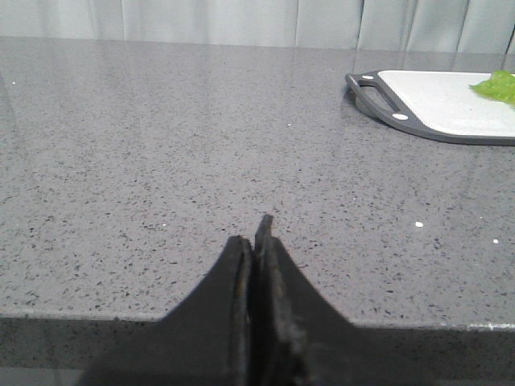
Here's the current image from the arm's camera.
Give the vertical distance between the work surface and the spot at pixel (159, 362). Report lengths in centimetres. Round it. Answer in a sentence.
Its height is 9 centimeters.
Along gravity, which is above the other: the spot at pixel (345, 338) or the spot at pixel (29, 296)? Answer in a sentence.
The spot at pixel (345, 338) is higher.
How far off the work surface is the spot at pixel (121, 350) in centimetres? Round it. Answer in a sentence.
Its height is 9 centimeters.
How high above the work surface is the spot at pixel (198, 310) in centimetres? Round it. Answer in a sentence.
Its height is 9 centimeters.
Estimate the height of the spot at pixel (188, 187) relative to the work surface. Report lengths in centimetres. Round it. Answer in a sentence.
Its height is 0 centimeters.
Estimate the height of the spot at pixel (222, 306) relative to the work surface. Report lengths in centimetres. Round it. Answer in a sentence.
Its height is 8 centimeters.
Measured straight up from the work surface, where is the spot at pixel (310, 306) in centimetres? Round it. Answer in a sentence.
Its height is 8 centimeters.
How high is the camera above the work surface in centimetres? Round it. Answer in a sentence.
It's 14 centimeters up.
